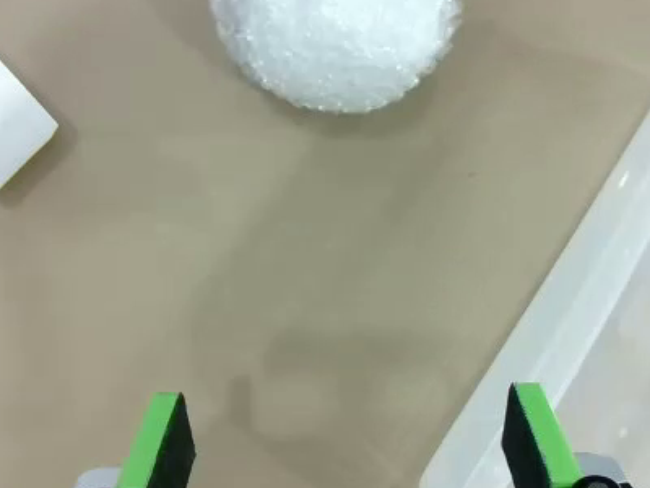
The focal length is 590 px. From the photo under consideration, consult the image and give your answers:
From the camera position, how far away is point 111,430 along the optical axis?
24.7cm

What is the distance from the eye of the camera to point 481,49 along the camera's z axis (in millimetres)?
294

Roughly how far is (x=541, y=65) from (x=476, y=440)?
198 mm

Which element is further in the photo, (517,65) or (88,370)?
(517,65)

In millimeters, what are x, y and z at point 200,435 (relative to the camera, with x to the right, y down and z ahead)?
(-56, 85, 252)

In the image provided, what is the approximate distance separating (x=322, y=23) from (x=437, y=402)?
17.5 centimetres

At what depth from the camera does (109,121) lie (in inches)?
10.39

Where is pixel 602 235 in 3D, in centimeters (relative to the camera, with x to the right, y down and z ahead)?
(12.2, -0.4, 24.2)

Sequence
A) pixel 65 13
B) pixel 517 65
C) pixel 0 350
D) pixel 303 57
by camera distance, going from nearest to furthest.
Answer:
pixel 303 57, pixel 0 350, pixel 65 13, pixel 517 65

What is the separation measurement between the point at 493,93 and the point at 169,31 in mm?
166

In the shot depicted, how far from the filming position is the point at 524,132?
29.1cm

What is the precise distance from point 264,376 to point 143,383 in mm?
54

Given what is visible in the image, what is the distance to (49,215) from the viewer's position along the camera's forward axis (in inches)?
10.03

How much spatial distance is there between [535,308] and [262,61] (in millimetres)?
169

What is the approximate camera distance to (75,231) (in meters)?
0.26

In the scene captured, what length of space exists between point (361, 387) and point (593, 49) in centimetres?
22.7

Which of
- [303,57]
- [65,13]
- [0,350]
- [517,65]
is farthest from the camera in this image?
[517,65]

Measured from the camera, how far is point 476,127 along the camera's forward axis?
28.8cm

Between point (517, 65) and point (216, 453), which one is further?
point (517, 65)

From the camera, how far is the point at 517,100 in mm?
293

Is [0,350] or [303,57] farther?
[0,350]

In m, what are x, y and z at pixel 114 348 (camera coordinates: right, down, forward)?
(-0.094, 0.047, 0.252)

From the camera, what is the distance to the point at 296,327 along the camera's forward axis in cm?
26.4
